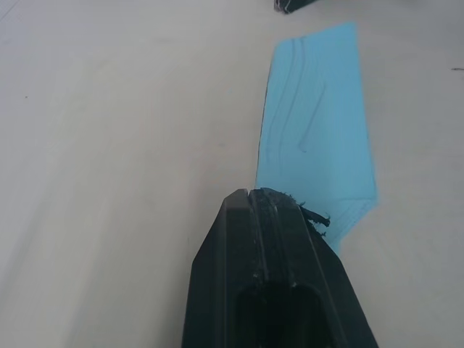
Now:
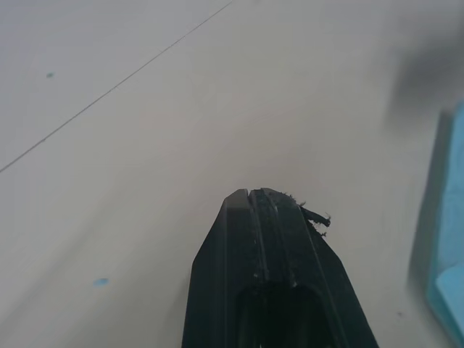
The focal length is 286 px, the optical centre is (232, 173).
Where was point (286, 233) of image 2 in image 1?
on the gripper
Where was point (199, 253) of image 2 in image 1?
on the gripper
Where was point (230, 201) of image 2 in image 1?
on the gripper
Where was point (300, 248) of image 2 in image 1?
on the gripper
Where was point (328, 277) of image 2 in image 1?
on the gripper
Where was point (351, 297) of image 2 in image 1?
on the gripper
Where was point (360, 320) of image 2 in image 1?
on the gripper
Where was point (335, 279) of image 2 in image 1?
on the gripper
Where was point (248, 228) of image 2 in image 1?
on the gripper
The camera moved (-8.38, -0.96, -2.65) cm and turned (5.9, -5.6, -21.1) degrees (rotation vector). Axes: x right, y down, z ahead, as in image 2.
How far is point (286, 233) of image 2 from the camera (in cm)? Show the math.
In image 1: it moves with the camera, so can't triangulate
Estimated depth ~ 6.6 cm
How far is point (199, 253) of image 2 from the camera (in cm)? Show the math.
In image 1: it moves with the camera, so can't triangulate
Estimated depth ~ 7.0 cm
